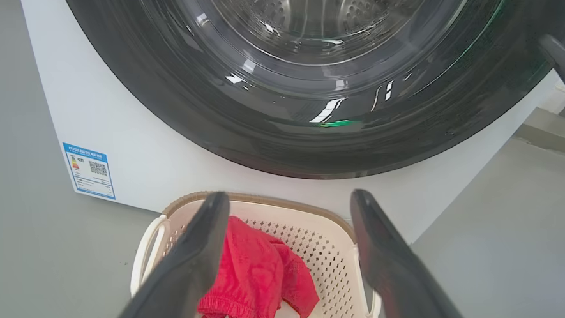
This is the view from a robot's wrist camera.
which of the spot at (519, 234) and the spot at (306, 102) does the camera see from farther away
Probably the spot at (519, 234).
The spot at (331, 100) and the spot at (347, 82): distance (centimetres)?
Looks like 2.8 centimetres.
Between the spot at (444, 59) and the spot at (163, 104), which is at greater depth?
The spot at (163, 104), it's more distant.
Which one is farther, camera-wise: the spot at (347, 82) or the spot at (92, 235)?
The more distant is the spot at (92, 235).
